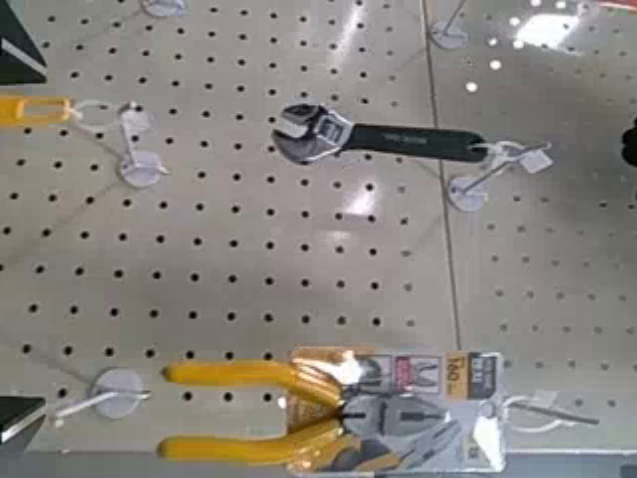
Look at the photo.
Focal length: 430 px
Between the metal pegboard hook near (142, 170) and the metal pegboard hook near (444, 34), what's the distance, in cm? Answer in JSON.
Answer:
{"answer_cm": 33.0}
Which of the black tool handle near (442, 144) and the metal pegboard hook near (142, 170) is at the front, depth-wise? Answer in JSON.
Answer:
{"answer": "black tool handle"}
